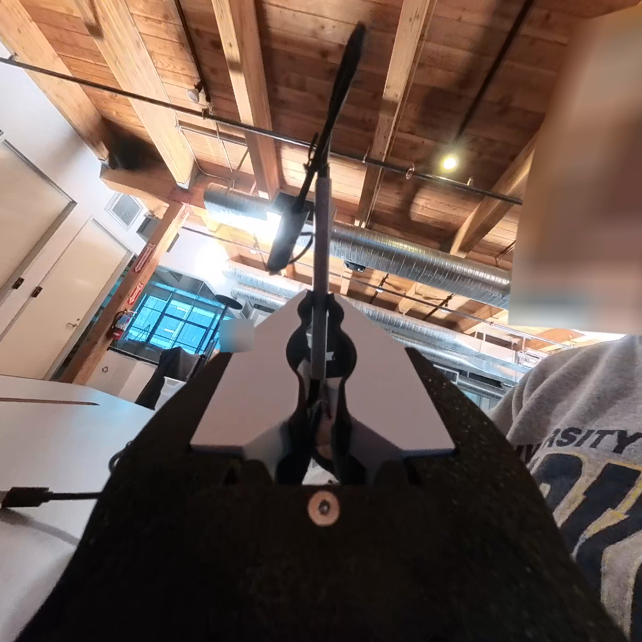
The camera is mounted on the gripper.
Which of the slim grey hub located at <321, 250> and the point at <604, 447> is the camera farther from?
point at <604, 447>

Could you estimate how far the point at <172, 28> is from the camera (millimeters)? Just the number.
2350

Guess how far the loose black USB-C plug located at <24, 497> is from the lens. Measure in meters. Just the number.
0.192

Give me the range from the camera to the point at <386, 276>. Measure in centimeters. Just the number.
475.6

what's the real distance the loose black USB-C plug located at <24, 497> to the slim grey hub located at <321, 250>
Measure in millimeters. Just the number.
272

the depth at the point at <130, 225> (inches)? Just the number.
179.6

